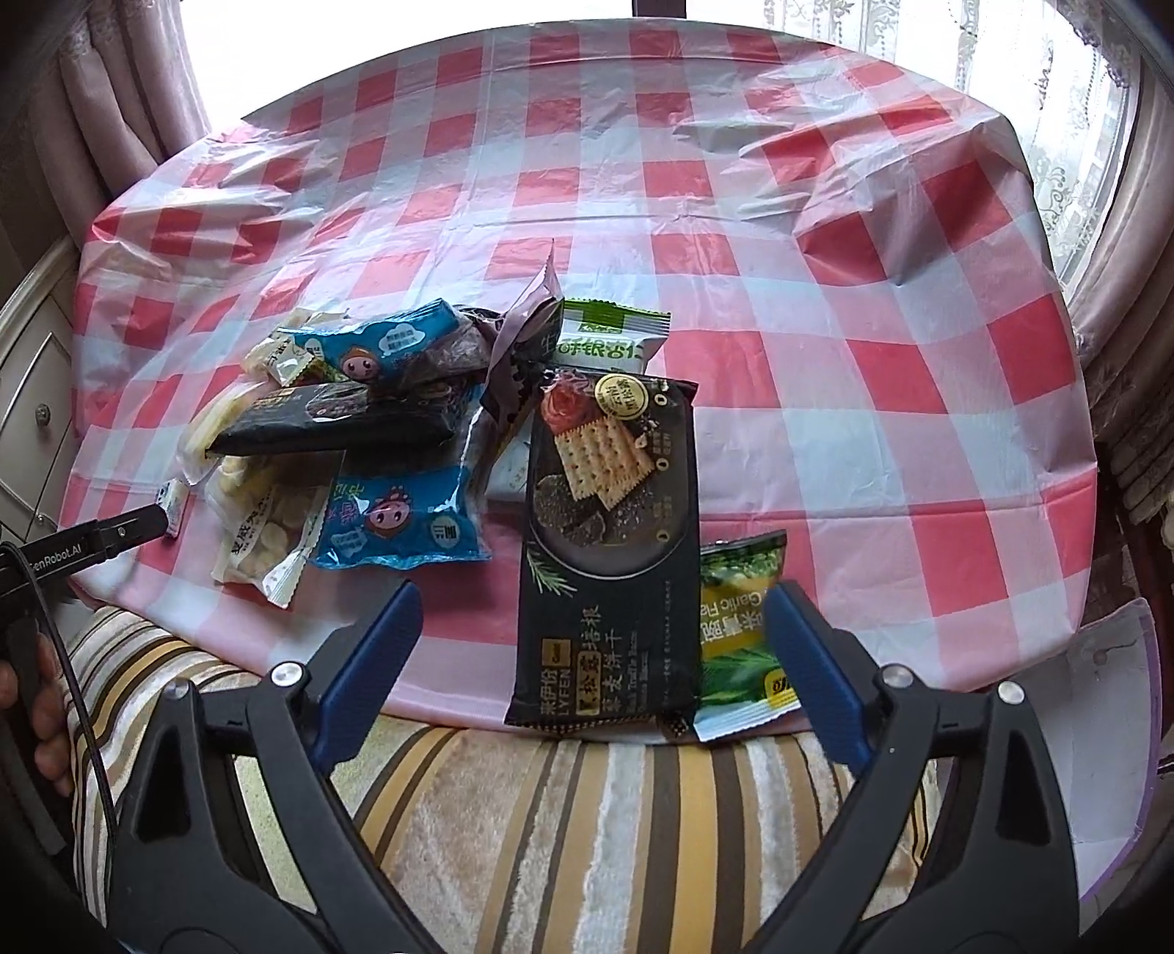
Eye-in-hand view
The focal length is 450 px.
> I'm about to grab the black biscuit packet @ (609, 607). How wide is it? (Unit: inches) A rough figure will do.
roughly 2 inches
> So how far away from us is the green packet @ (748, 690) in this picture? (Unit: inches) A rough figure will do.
roughly 5 inches
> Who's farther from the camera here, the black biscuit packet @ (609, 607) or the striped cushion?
the black biscuit packet
